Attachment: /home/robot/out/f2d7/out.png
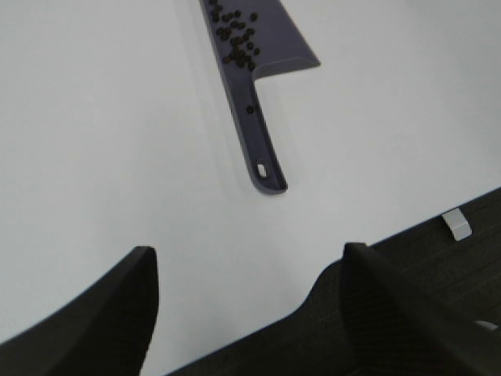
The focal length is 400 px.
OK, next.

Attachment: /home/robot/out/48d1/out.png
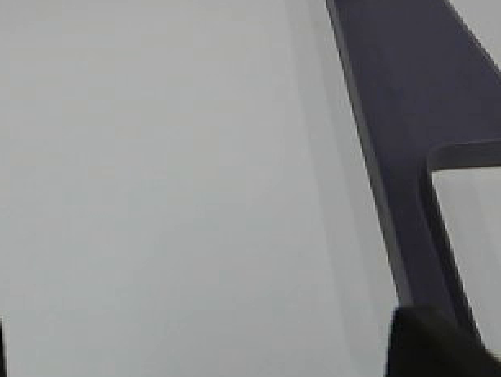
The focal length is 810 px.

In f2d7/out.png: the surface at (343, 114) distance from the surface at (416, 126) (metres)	0.07
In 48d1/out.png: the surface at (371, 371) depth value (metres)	0.38
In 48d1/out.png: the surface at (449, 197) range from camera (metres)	0.45
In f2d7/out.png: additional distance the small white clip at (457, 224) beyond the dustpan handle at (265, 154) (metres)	0.46
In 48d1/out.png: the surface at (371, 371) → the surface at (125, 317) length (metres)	0.12
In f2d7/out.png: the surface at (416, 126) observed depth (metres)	0.40
